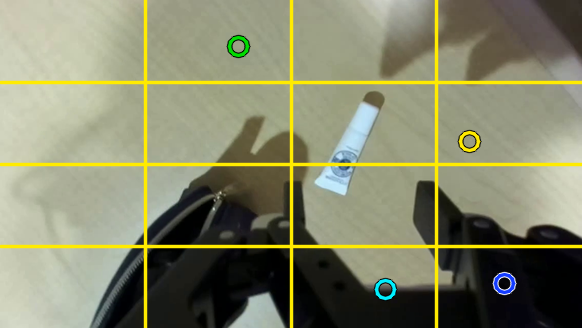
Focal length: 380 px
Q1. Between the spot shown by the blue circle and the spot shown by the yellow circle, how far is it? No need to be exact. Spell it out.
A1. One hundred ninety-six millimetres.

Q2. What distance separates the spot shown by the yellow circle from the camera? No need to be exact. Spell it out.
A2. Two hundred sixty-five millimetres.

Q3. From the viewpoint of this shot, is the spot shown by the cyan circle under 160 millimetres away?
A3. Yes.

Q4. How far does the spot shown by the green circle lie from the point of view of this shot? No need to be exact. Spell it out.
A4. Two hundred seventy millimetres.

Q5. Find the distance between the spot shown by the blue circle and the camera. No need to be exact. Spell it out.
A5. Eighty-nine millimetres.

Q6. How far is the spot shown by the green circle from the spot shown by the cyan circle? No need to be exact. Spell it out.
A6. Two hundred seventeen millimetres.

